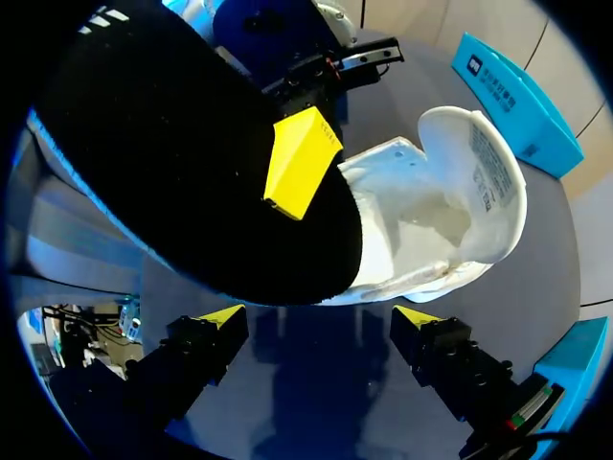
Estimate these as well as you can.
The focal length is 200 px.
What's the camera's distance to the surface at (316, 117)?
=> about 7 cm
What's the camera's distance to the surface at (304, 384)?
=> about 17 cm
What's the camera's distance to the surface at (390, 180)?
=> about 13 cm
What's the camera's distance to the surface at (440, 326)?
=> about 7 cm
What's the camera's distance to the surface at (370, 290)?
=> about 10 cm
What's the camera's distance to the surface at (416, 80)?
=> about 29 cm
